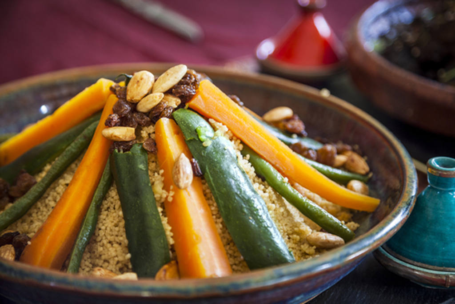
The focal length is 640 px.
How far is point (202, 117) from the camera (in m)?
0.393
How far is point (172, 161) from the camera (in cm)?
36.9
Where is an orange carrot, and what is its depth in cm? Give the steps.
Pixel: (273, 148)
Opposite edges: (196, 92), (373, 210)
Span in pixels = sqrt((373 - 196)^2 + (210 - 92)^2) = 213 px
Real span: about 13.6 cm
Distance = focal length * real span / span in pixels = 640 * 13.6 / 213 = 40.9 cm
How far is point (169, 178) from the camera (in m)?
0.369
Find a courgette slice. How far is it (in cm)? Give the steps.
Pixel: (233, 193)
Opposite edges: (183, 109), (275, 265)
Span in pixels = sqrt((275 - 183)^2 + (265 - 109)^2) = 181 px
Real span: about 10.5 cm
Distance = focal length * real span / span in pixels = 640 * 10.5 / 181 = 37.1 cm
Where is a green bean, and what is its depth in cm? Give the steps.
Pixel: (90, 220)
Opposite edges: (70, 272), (109, 162)
Span in pixels = sqrt((109 - 70)^2 + (272 - 162)^2) = 117 px
Real span: about 6.8 cm
Distance = focal length * real span / span in pixels = 640 * 6.8 / 117 = 37.2 cm
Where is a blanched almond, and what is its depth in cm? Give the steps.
Pixel: (182, 172)
Opposite edges: (182, 153), (182, 188)
Span in pixels = 188 - 153 = 35 px
Real span: about 2.0 cm
Distance = focal length * real span / span in pixels = 640 * 2.0 / 35 = 36.6 cm
